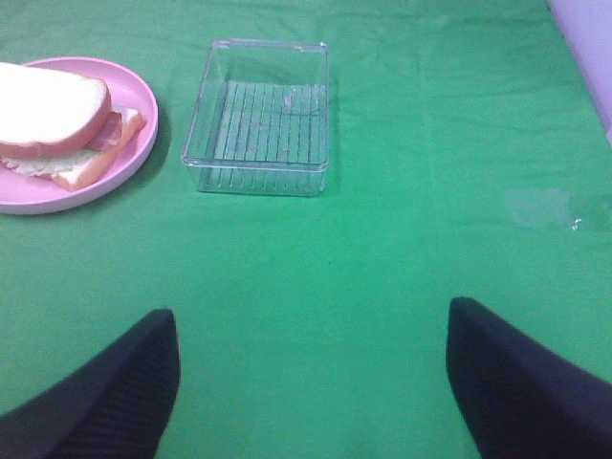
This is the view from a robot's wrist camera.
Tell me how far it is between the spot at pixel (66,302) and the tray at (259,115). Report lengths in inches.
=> approximately 10.6 in
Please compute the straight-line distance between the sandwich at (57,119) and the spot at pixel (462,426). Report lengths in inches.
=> approximately 16.5 in
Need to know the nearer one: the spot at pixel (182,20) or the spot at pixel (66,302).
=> the spot at pixel (66,302)
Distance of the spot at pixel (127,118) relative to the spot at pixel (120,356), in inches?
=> approximately 17.2 in
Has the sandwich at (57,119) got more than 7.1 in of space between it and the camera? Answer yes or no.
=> yes
